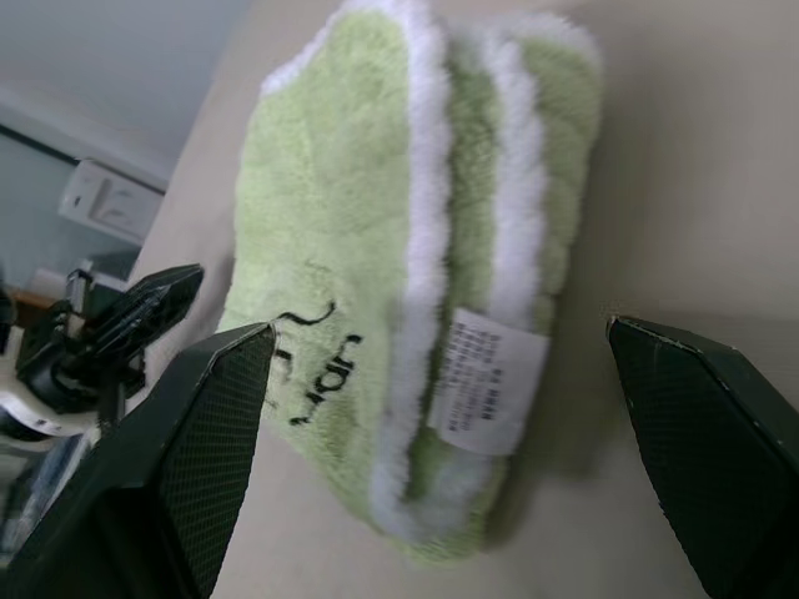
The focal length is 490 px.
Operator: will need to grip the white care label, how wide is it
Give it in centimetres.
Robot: 1.8 centimetres
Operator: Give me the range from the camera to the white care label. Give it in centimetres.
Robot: 9.2 centimetres
